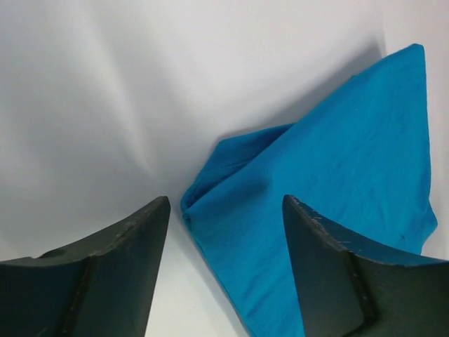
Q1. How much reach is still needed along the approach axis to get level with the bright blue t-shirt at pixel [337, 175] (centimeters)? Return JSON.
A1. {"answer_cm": 4.8}

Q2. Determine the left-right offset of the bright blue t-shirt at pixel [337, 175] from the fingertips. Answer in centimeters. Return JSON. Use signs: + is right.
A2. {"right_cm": 8.7}

